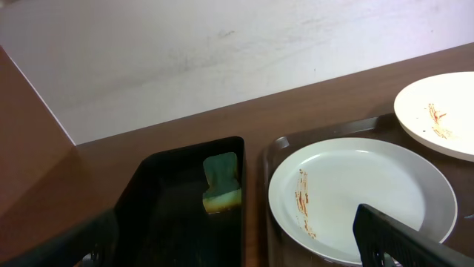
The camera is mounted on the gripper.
Aligning the TCP with the back plate located at (437,111) requires a shift to the right.
In the pointing direction, the distance still to close between the jaws and the back plate located at (437,111) is 25.9 cm.
